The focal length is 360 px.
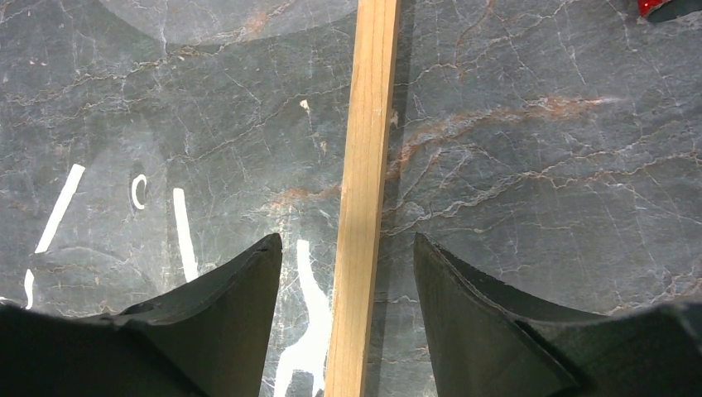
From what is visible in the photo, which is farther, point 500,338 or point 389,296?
point 389,296

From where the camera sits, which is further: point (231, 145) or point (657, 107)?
point (231, 145)

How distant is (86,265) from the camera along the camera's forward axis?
0.234 m

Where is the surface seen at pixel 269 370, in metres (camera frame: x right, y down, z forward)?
(-0.045, 0.097, 0.202)

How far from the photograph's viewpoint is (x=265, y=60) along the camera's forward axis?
199 mm

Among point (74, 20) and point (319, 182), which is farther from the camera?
point (74, 20)

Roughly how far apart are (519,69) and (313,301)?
156mm

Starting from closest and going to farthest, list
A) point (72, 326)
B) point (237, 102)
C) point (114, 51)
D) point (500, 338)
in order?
point (72, 326) → point (500, 338) → point (237, 102) → point (114, 51)

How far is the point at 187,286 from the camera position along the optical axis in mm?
91

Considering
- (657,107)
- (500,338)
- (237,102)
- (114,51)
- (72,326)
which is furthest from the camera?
(114,51)

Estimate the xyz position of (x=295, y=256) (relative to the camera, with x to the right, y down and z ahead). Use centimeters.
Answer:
(-2.9, 3.1, 19.7)

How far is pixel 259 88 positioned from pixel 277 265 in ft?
0.357

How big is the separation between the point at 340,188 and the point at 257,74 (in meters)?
0.081

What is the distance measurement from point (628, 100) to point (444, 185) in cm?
8.7

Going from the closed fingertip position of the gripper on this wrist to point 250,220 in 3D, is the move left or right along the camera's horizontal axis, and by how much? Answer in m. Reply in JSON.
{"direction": "left", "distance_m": 0.055}

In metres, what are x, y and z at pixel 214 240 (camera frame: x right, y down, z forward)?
(-0.079, 0.024, 0.209)

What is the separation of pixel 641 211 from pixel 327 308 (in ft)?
0.509

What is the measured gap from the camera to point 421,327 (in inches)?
7.12

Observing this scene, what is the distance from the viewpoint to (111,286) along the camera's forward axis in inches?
9.01

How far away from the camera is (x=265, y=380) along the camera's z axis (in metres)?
0.203

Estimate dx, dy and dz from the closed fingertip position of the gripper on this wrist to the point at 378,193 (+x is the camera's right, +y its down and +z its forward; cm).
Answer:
(1.6, -2.0, 2.7)

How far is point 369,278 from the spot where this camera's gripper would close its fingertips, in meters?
0.037

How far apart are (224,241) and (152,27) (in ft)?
0.457

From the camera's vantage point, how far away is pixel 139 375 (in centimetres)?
5.6

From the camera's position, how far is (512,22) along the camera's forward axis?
6.58 inches

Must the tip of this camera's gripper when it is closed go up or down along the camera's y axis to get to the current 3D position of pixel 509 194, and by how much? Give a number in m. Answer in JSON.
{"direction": "up", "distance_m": 0.020}

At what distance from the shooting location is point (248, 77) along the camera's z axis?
20.2 centimetres
